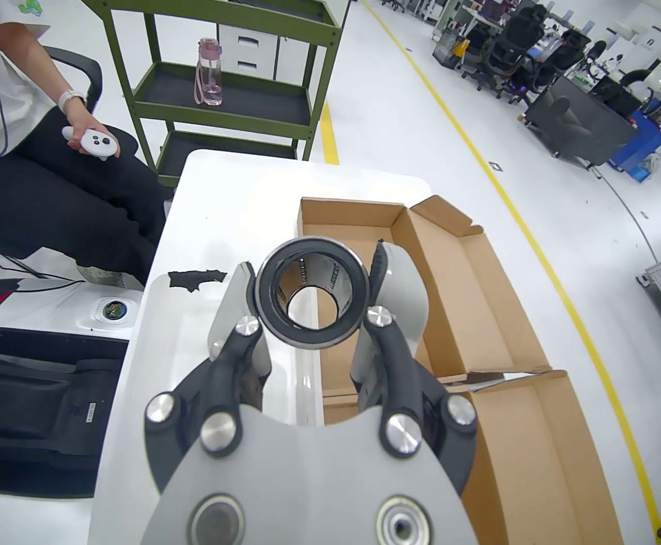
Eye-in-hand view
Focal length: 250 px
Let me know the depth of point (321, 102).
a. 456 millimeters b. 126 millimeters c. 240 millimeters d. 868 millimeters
d
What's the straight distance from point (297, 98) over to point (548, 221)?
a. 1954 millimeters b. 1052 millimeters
a
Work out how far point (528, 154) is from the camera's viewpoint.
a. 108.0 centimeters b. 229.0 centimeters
b
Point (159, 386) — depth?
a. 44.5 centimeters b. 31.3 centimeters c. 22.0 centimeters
b
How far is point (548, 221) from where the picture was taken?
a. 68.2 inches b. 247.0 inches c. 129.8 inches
a
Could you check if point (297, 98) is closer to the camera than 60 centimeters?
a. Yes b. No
b
